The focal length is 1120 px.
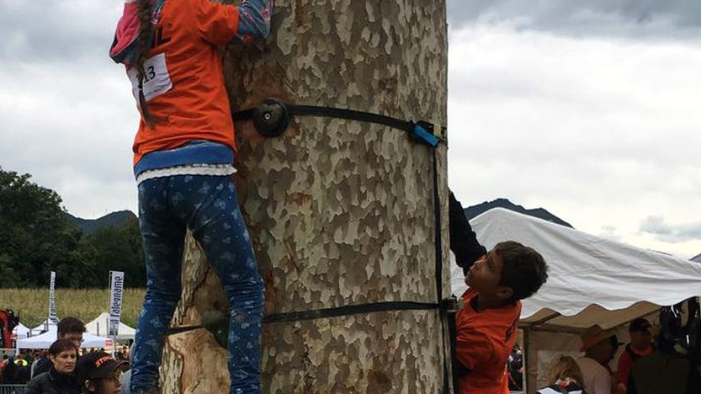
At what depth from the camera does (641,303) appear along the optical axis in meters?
10.0

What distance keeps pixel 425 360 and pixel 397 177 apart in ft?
1.56

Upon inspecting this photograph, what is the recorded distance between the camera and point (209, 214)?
2.72 meters

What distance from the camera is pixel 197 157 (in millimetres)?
2758

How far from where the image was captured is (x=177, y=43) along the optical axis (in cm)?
282

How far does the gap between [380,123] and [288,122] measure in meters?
0.24

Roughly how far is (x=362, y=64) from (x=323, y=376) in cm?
78

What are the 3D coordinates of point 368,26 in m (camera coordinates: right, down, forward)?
(0.04, -0.43, 2.84)

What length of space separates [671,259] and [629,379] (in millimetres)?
1628

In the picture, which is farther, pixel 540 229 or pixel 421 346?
pixel 540 229

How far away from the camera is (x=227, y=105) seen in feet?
9.28

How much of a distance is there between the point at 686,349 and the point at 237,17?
8486mm

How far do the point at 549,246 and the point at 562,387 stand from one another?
4.72 feet

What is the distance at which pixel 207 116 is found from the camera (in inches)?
109

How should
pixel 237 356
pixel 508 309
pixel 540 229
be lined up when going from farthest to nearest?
pixel 540 229, pixel 508 309, pixel 237 356

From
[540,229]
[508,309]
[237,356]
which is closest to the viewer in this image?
[237,356]

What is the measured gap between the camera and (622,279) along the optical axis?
9454 millimetres

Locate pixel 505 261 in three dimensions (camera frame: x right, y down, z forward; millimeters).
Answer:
(501, 209, 3710)

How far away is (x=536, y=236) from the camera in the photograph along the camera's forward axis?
9739mm

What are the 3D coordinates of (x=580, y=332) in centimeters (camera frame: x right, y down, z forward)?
(238, 140, 1197)

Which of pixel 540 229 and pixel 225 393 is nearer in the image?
pixel 225 393

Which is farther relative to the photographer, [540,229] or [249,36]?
[540,229]

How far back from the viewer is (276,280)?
2780 mm
